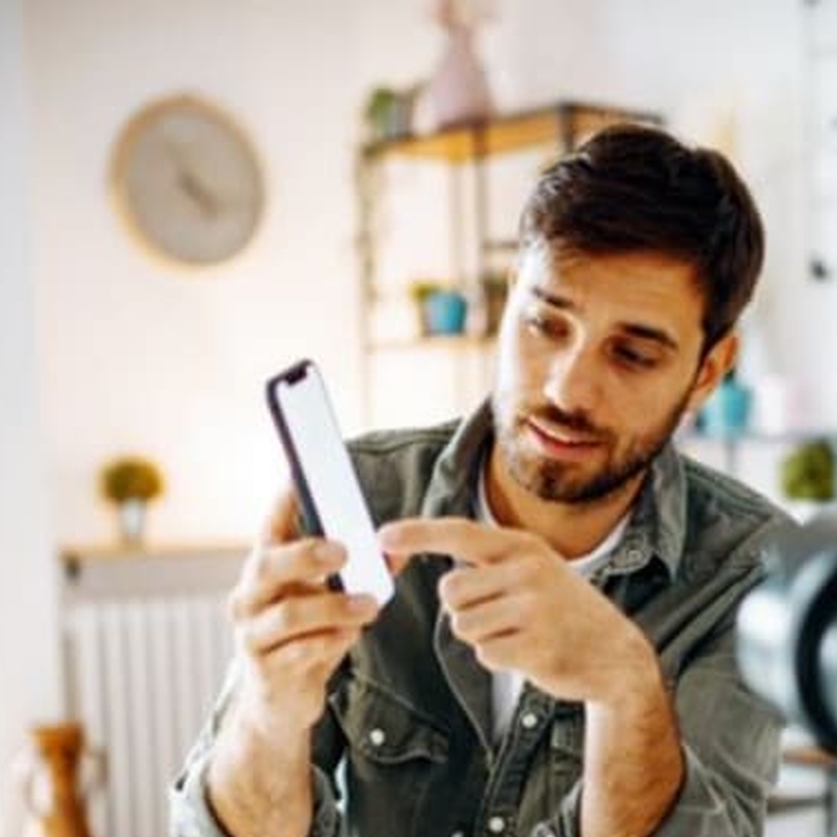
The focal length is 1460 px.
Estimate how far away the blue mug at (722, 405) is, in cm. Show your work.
Endpoints: (729, 375), (729, 437)
Real size ≈ 12.3 cm
Size in the image = 437 - 375 = 62 px
Depth = focal length × real size / size in the image = 1460 × 12.3 / 62 = 289.6 cm
